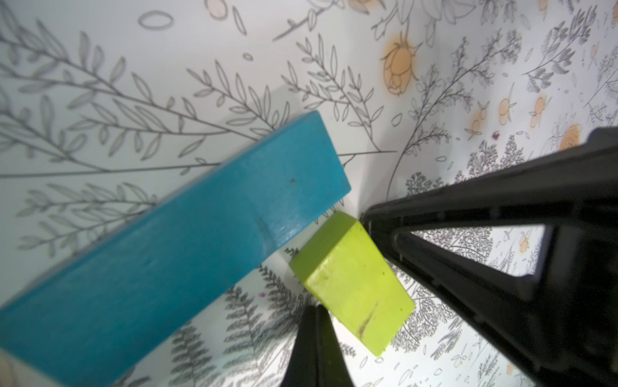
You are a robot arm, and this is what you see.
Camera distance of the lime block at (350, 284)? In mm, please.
about 83mm
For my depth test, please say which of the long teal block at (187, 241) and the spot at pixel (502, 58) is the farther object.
the spot at pixel (502, 58)
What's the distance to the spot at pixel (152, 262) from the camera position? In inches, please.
about 2.1in
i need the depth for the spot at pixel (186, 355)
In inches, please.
about 3.0in
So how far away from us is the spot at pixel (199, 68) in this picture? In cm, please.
about 6.3cm
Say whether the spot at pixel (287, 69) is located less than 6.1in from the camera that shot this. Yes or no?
yes
